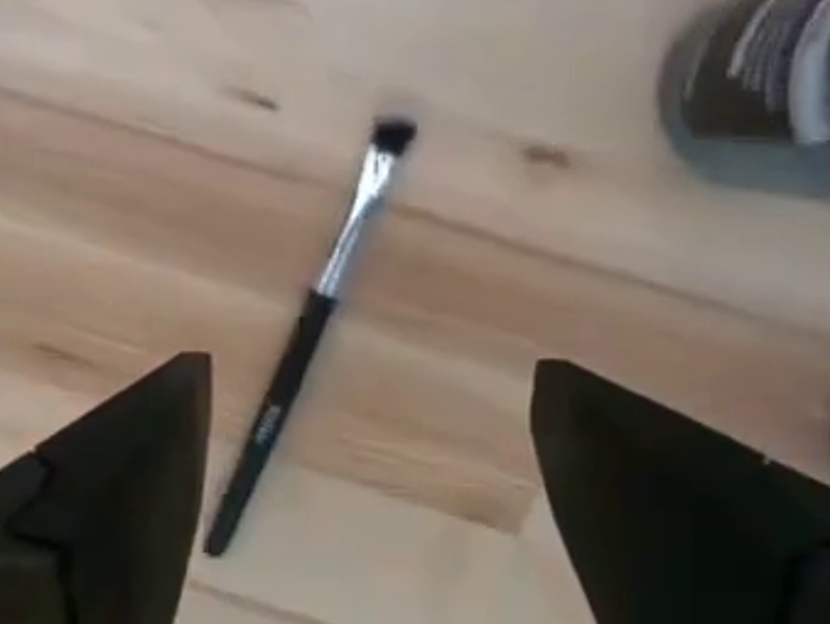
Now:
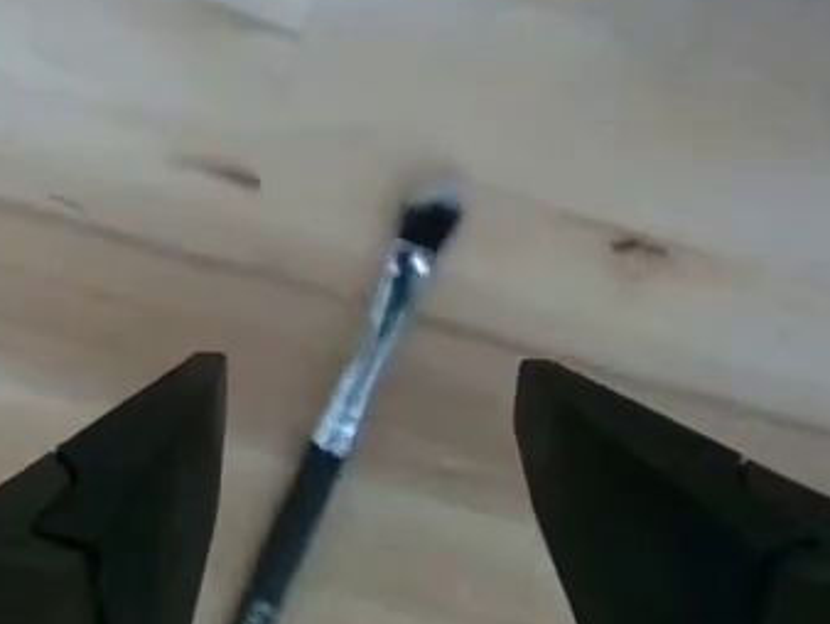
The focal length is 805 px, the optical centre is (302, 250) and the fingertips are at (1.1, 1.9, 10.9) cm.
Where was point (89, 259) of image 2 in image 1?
[164, 160]
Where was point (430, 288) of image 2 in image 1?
[396, 184]
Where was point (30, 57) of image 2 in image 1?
[126, 22]
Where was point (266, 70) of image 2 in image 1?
[286, 31]
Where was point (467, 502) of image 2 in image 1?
[425, 342]
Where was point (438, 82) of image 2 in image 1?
[402, 39]
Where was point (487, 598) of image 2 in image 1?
[451, 419]
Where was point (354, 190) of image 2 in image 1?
[343, 112]
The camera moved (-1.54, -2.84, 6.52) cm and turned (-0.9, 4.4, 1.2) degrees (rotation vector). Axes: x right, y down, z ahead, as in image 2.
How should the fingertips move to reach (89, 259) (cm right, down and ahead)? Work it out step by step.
Match in image 1: (164, 160)
Lens distortion: small
With the camera's turn undone = (164, 160) rotated by (0.9, -4.4, -1.2) degrees = (97, 149)
Parallax in y = 149 - 259 = -110 px
Pixels from centre = 149 - 250 = -101 px
Depth = (focal length * move down - pixels from centre * move ahead) / parallax = (805 * (-2.84) - (-101) * 6.52) / (-110) = (-2286.2 - (-658.52)) / (-110) = -1627.68 / (-110) = 14.8 cm
Right of the camera = (x - centre x) * depth / focal length = (89 - 302) * 14.8 / 805 = -3.9 cm
Down from the camera = (y - centre y) * depth / focal length = (259 - 250) * 14.8 / 805 = 0.2 cm
Offset = (right, down, depth) - fingertips = (-3.9, 0.2, 14.8) - (1.1, 1.9, 10.9) = (-5.0, -1.7, 3.9) cm
If I closed now, would that point be between the fingertips? no
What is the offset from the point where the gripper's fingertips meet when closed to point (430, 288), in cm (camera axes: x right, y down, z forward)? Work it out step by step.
Match in image 1: (396, 184)
Lens distortion: small
With the camera's turn undone = (396, 184) rotated by (0.9, -4.4, -1.2) degrees = (332, 170)
Parallax in y = 170 - 288 = -118 px
Pixels from centre = 170 - 250 = -80 px
Depth = (focal length * move down - pixels from centre * move ahead) / parallax = (805 * (-2.84) - (-80) * 6.52) / (-118) = (-2286.2 - (-521.6)) / (-118) = -1764.6 / (-118) = 15.0 cm
Right of the camera = (x - centre x) * depth / focal length = (430 - 302) * 15.0 / 805 = 2.4 cm
Down from the camera = (y - centre y) * depth / focal length = (288 - 250) * 15.0 / 805 = 0.7 cm
Offset = (right, down, depth) - fingertips = (2.4, 0.7, 15.0) - (1.1, 1.9, 10.9) = (1.3, -1.2, 4.1) cm
If I closed now, would that point be between the fingertips? no
